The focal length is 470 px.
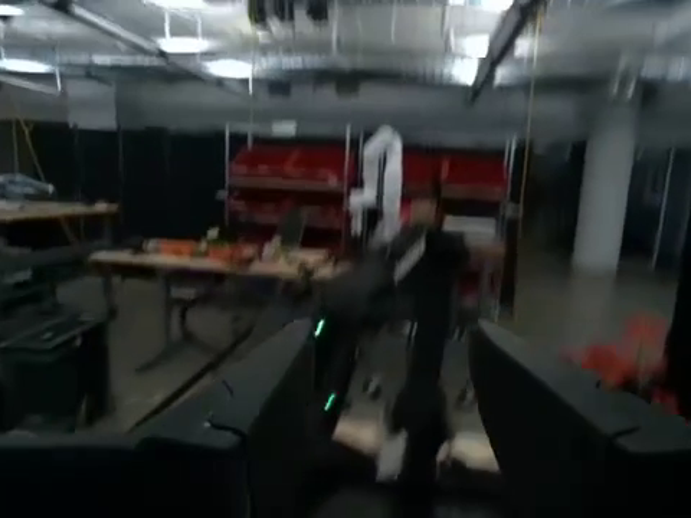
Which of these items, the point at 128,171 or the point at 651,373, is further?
the point at 128,171

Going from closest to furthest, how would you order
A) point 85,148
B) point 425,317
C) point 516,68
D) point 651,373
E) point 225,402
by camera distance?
point 225,402 < point 651,373 < point 425,317 < point 85,148 < point 516,68

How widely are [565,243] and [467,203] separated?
4.112 feet

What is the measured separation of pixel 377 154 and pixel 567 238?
318.8 centimetres

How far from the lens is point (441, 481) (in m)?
0.772

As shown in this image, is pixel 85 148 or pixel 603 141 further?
pixel 603 141

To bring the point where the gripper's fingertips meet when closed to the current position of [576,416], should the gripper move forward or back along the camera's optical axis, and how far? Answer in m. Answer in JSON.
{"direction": "back", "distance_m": 0.045}

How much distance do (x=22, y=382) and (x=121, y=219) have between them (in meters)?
2.094

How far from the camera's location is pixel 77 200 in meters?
4.065

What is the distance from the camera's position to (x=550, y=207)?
4.997 m

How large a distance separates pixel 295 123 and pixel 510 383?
4.851m

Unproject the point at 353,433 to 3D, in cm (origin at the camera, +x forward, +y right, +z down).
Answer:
(90.6, 1.6, 34.2)

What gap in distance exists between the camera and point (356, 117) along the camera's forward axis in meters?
4.737

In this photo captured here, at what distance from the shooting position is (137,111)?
4572 mm

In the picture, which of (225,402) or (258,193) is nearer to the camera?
(225,402)

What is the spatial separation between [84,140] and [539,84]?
4393 mm

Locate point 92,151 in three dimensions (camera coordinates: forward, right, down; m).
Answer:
(4.085, -2.201, -0.934)

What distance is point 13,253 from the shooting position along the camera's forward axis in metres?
3.419

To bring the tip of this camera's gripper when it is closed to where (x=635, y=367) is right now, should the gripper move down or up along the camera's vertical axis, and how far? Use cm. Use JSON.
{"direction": "down", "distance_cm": 7.9}

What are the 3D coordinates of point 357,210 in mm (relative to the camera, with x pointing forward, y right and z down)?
(3042, 80, -313)

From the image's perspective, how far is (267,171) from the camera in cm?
431.5

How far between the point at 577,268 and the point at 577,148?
4.274ft

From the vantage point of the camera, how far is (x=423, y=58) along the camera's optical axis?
4.632 meters

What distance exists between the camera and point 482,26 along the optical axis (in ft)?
13.892

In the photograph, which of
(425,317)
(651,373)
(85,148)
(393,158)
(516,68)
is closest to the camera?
(651,373)

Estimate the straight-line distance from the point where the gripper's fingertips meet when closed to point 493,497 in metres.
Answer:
0.769

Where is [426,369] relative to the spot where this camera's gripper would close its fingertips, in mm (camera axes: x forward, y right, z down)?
(621, 116, 154)
